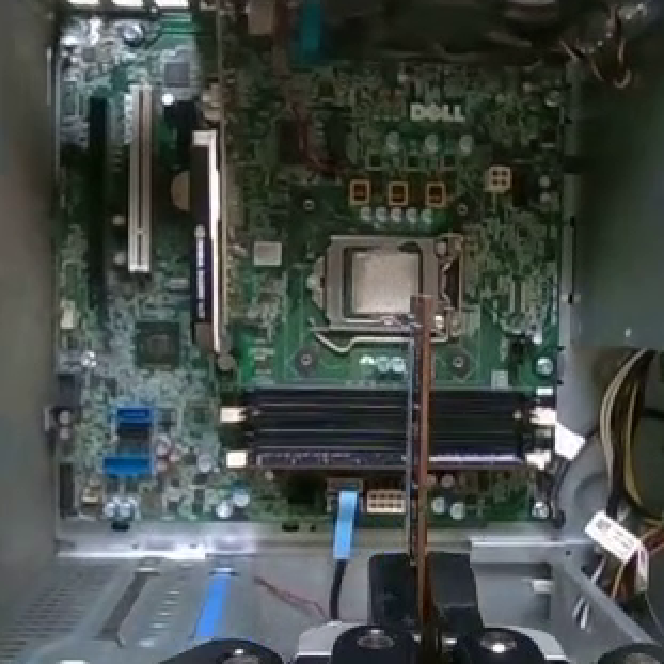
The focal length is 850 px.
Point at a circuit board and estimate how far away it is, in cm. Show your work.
Pixel: (381, 180)
Endpoints: (59, 269), (556, 278)
Size in pixels = sqrt((556 - 59)^2 + (278 - 269)^2) = 497 px
Physical size ≈ 24.3 cm
Depth = focal length * physical size / size in pixels = 850 * 24.3 / 497 = 41.6 cm
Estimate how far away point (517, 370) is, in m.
0.421
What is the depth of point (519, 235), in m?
0.417
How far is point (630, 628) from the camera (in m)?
0.318
